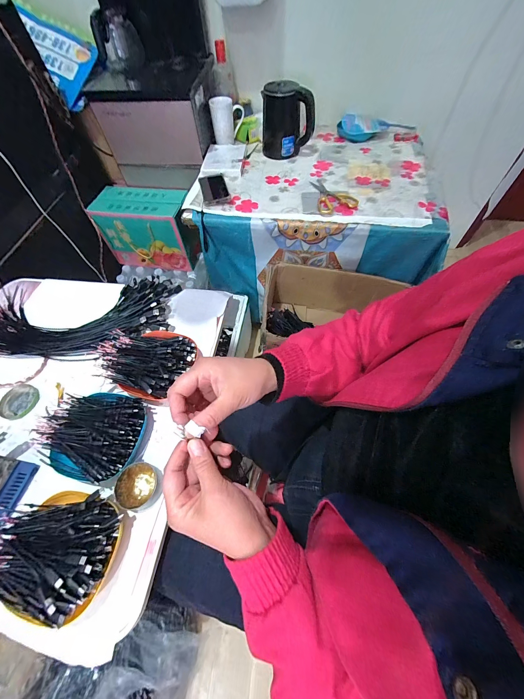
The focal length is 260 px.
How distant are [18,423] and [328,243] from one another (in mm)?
807

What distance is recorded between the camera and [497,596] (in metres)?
0.14

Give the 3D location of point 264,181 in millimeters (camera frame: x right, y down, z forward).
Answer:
(8, -524, 822)

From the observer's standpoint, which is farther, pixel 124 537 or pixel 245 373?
pixel 124 537

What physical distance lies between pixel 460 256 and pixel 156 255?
5.055 feet

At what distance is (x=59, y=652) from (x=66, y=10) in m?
1.58

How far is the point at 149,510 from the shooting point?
40.1 cm

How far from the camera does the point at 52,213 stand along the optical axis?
769 millimetres

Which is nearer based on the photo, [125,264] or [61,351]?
[61,351]

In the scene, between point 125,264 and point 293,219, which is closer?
point 293,219

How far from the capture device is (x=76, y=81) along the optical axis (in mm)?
823

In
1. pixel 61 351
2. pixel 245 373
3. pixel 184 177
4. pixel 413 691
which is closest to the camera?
pixel 413 691

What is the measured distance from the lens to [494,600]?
5.50 inches

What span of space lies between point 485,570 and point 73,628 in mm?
462

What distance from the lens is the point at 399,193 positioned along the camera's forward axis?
76.1 cm

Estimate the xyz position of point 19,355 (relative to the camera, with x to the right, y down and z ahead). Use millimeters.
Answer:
(-502, 11, 546)

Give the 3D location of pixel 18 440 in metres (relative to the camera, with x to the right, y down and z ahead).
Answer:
(-0.429, 0.159, 0.464)

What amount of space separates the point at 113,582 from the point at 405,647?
36.2 centimetres

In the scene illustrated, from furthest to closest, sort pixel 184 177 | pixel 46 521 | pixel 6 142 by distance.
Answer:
pixel 184 177 → pixel 6 142 → pixel 46 521

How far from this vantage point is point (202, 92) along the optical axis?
799mm

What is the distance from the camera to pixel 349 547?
23.0 centimetres

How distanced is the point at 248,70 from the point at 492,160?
1.01 metres

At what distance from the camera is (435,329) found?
243mm
